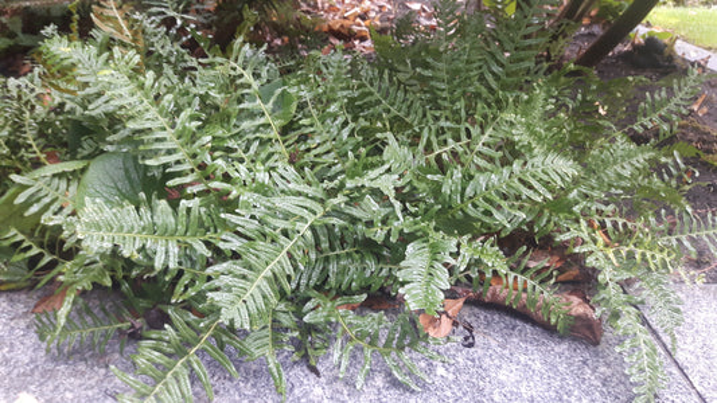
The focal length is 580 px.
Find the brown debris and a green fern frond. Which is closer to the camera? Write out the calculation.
Brown debris: pixel (575, 310), depth ≈ 83.6 cm
Green fern frond: pixel (371, 337), depth ≈ 73.4 cm
Comparison: 73.4 < 83.6
Closer to the camera: green fern frond
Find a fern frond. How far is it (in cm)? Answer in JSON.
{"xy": [148, 230], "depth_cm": 65.9}
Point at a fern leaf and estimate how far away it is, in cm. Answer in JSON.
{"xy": [262, 261], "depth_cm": 65.0}
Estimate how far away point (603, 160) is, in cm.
83.2
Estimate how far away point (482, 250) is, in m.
0.722
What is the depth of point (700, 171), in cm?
116.7
